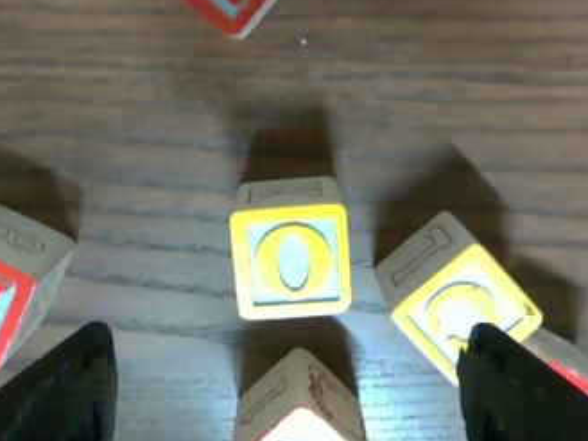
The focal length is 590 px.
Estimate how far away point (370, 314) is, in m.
0.18
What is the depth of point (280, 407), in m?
0.16
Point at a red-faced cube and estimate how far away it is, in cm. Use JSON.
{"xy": [298, 420], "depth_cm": 15.6}
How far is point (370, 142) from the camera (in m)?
0.17
